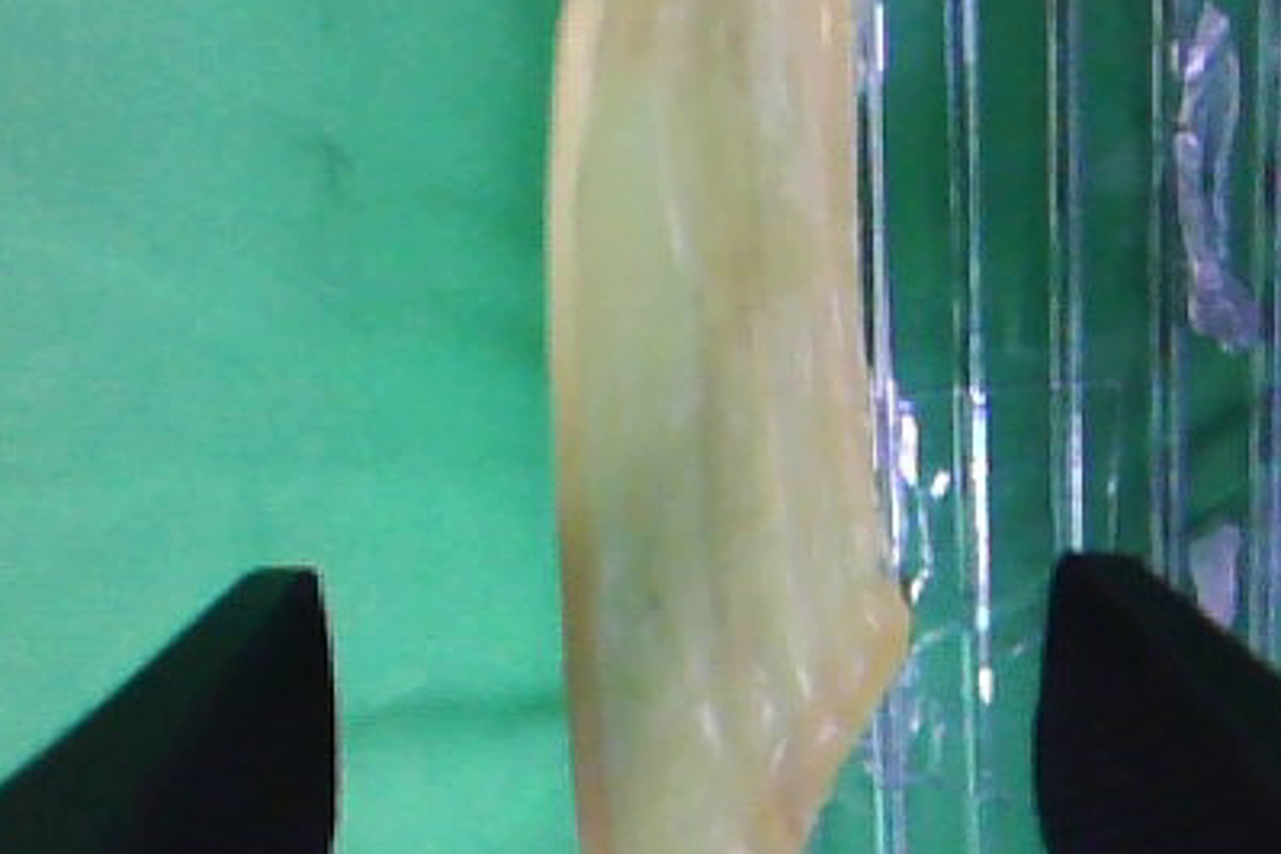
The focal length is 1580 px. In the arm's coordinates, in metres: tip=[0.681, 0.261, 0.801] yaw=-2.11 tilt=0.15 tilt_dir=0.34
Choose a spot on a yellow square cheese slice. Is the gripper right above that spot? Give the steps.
Yellow square cheese slice: pixel (717, 364)
Spot straight below the gripper: (682, 641)
Offset right in the picture ≈ 0.001 m
Offset up in the picture ≈ 0.017 m
Picture right, in the arm's axes = (cos(yaw), sin(yaw)) = (cos(-2.11), sin(-2.11)) = (-0.513, -0.858)
Picture up, in the arm's axes = (-sin(yaw), cos(yaw)) = (0.858, -0.513)
Move = offset right × picture right + offset up × picture up = 0.001 × (-0.513, -0.858) + 0.017 × (0.858, -0.513) = (0.014, -0.010) m
Goal = tip + move = (0.681, 0.261) + (0.014, -0.010) = (0.695, 0.251) m
Distance to move = √(0.014² + (-0.010)²) = 0.017 m
Lined up (within 0.02 m)? 0.017 < 0.02, so yes
